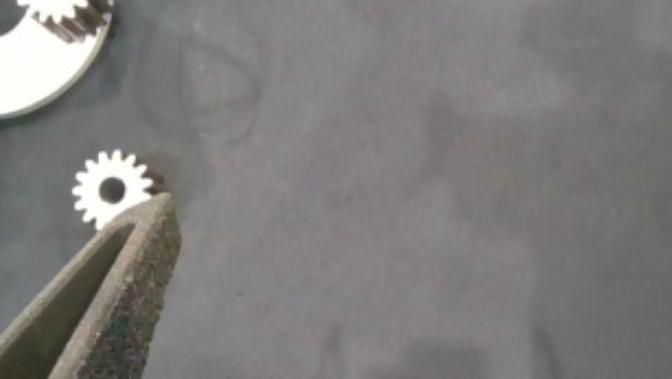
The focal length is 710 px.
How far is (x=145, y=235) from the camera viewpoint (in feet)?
0.373

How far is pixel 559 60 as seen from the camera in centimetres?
38.1

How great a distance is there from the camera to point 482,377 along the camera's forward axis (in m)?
0.357

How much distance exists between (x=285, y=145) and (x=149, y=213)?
10.87 inches

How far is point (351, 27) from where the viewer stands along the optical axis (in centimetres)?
40.0

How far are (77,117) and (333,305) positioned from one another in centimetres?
17.9

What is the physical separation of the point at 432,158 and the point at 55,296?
0.298m

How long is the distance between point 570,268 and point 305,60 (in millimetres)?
182

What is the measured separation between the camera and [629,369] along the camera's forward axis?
34.8 centimetres

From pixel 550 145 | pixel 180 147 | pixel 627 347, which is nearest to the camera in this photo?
pixel 627 347

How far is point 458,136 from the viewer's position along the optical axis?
38.1cm

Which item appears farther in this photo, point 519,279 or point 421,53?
point 421,53

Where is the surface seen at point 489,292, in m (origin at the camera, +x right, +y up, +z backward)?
(0.080, -0.054, -0.364)

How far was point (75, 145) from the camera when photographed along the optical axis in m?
0.410

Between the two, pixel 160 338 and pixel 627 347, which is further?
pixel 160 338

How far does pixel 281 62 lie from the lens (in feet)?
1.320

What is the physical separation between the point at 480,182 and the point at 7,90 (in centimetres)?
26.5

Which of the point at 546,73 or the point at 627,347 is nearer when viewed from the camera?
the point at 627,347

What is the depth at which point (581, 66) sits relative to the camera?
37.9 cm

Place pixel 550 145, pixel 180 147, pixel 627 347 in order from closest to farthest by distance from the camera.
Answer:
pixel 627 347 < pixel 550 145 < pixel 180 147

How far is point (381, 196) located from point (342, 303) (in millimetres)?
61

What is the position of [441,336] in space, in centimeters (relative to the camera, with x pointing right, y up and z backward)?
(5.5, -7.7, -36.4)

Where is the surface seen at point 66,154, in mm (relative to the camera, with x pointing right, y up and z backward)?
(-149, 19, -410)
